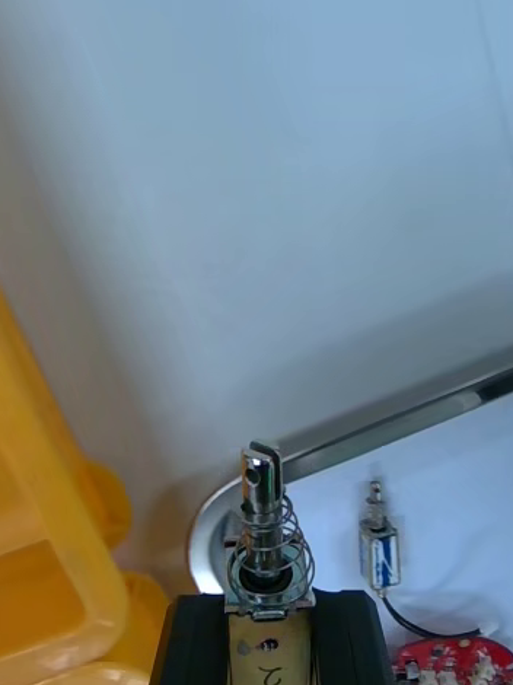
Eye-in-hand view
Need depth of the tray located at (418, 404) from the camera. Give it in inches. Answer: 10.6 in.
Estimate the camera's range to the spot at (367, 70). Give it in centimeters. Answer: 23.2 cm.
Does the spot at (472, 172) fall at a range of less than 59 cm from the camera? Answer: Yes.
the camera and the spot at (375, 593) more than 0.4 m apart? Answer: No.
